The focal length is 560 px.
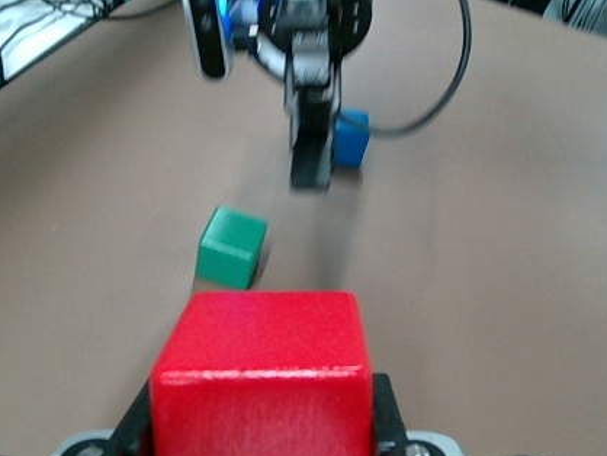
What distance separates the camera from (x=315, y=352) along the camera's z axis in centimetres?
12.6

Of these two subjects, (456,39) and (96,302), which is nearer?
(96,302)

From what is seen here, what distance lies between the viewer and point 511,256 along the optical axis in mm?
638

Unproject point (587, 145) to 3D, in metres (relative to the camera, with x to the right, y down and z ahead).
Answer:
(0.439, -0.127, 0.860)

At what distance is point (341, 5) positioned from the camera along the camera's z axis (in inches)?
13.56

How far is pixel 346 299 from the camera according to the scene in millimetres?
152

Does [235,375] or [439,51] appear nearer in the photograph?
[235,375]

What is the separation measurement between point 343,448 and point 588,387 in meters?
0.489

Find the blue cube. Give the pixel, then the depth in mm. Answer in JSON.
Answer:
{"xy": [350, 140], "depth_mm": 655}

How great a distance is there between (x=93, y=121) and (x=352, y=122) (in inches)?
11.98

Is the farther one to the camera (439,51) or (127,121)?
(439,51)

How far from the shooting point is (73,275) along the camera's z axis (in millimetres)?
497

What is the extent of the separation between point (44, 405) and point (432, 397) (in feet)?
1.001

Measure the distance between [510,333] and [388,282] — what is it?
12.7 centimetres

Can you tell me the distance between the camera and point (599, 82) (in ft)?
3.455

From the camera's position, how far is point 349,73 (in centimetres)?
86.8

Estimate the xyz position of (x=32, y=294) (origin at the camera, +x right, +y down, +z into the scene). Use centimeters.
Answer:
(-22.7, 5.5, 47.5)

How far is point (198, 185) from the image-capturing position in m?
0.614
